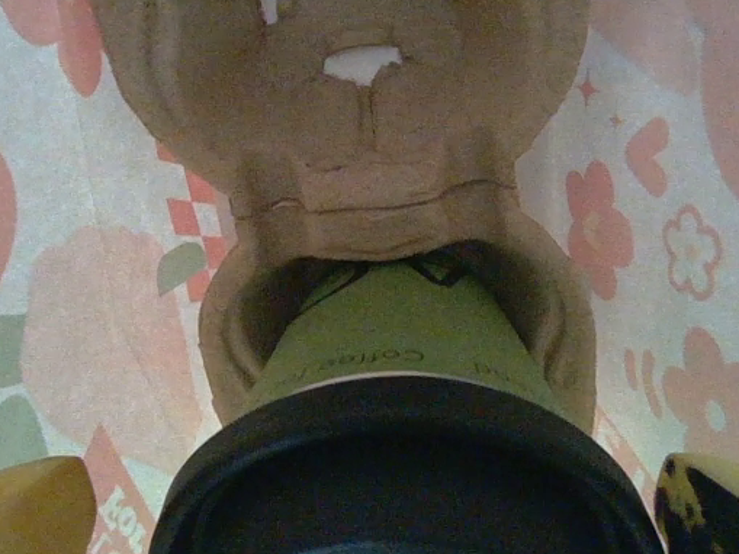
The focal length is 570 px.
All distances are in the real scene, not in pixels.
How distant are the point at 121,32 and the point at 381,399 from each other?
0.101m

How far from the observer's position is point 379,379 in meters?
0.088

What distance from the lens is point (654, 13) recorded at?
15.6 cm

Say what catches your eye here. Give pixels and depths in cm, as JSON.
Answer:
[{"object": "lidded cup", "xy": [401, 347], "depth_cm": 9.9}, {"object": "paper bag", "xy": [366, 196], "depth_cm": 14.0}]

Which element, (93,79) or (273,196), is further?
(273,196)

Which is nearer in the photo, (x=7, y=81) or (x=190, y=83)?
(x=7, y=81)

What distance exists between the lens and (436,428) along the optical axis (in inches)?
3.15

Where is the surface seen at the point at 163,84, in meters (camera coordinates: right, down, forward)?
(-0.048, -0.045, 0.132)

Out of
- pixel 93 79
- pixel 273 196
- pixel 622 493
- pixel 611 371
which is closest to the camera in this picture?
pixel 622 493

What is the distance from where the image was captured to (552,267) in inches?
5.75

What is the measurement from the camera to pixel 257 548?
7.5 centimetres

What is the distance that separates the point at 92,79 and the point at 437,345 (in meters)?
0.094

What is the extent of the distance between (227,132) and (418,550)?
10.9 centimetres

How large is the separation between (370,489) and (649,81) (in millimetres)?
146

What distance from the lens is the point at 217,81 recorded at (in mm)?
140

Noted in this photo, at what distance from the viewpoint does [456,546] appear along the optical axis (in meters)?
0.070

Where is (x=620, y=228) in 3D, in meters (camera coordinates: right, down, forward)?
(0.080, -0.016, 0.182)

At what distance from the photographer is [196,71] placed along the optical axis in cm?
13.5
